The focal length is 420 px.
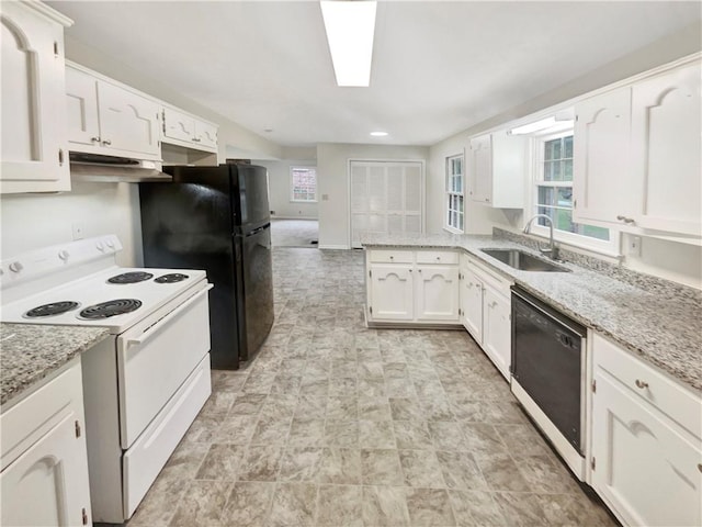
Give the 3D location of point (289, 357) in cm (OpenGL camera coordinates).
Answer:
(-52, -79, -357)

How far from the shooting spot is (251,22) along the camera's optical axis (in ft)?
7.05

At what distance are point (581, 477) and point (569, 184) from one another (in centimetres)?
221

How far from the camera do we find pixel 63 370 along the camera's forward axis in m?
1.40

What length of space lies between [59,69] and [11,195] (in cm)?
64

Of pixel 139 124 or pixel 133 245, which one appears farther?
pixel 133 245

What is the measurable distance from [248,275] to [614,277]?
2523 millimetres

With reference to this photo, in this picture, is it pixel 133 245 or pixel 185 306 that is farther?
pixel 133 245

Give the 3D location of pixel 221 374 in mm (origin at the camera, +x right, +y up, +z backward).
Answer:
(-998, -855, -3238)

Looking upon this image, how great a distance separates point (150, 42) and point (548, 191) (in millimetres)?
3201

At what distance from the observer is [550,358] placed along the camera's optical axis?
2.15 metres

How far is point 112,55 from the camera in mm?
2658

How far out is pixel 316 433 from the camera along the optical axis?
8.04 ft

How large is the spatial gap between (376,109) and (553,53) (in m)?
2.25

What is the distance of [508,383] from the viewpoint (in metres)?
2.98

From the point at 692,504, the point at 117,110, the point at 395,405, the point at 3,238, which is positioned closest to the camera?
the point at 692,504

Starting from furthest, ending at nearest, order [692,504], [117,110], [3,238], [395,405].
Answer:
[395,405], [117,110], [3,238], [692,504]

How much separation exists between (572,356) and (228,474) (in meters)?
1.74

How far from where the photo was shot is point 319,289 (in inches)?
229

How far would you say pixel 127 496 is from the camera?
5.71ft

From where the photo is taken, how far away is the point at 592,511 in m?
1.83

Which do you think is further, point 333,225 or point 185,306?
point 333,225

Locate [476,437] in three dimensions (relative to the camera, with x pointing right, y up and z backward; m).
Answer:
(0.71, -0.98, -2.39)
